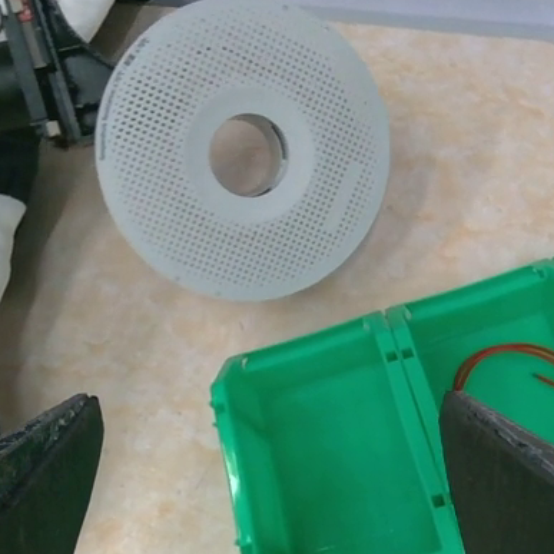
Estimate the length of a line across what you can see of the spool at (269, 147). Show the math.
True size ≈ 19.9 cm
Edges: (95, 147), (388, 147)
Apparent size = 388 − 95 = 293 px
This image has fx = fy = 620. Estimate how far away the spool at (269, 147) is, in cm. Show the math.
Depth = focal length × true size / apparent size = 620 × 19.9 / 293 = 42.1 cm
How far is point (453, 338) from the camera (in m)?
0.450
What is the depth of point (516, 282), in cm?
42.0
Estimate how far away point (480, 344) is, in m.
0.446
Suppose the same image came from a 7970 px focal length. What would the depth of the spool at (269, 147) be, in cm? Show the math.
Depth = focal length × true size / apparent size = 7970 × 19.9 / 293 = 541.3 cm
